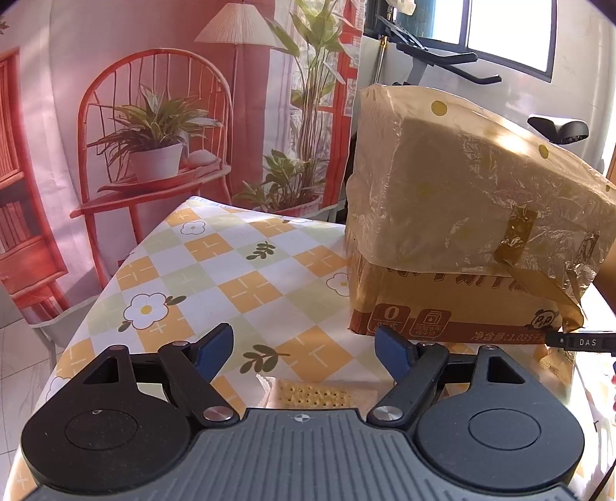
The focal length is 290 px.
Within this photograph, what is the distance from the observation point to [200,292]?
1.038ft

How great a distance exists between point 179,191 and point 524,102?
4.363 feet

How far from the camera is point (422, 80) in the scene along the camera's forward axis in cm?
113.8

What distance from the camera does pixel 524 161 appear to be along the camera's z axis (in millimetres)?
150

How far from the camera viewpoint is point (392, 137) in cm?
17.7

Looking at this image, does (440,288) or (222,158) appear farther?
(222,158)

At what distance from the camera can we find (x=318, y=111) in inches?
34.00

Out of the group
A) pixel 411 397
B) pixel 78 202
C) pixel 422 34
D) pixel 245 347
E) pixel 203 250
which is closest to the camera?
pixel 411 397

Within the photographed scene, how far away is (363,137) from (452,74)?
3.913ft

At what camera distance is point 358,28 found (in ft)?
2.431

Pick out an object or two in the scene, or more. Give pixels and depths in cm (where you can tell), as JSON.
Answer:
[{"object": "checked flower cloth", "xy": [231, 270], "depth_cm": 35.2}, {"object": "tall cardboard box", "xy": [462, 231], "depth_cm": 19.6}, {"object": "clear-wrapped cracker packet", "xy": [316, 393]}]

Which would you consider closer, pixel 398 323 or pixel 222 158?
pixel 398 323

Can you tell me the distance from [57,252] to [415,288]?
0.754m

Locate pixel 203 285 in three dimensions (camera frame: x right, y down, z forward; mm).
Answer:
(-118, 30, 326)

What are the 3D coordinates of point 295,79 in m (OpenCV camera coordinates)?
(-0.022, -0.539, 0.737)

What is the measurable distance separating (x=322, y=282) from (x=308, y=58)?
0.736 meters

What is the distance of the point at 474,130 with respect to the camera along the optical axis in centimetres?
15.1

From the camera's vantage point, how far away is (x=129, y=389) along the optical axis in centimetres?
6.2
